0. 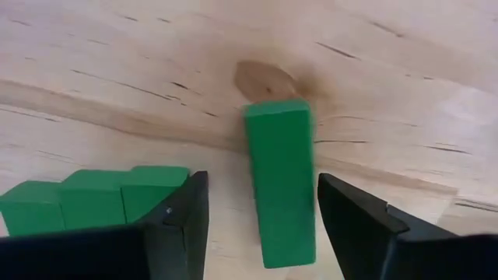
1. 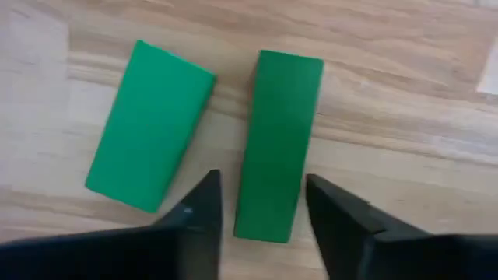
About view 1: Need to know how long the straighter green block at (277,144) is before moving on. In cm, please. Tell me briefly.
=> Taking its longest dimension, the straighter green block at (277,144) measures about 7.1cm.
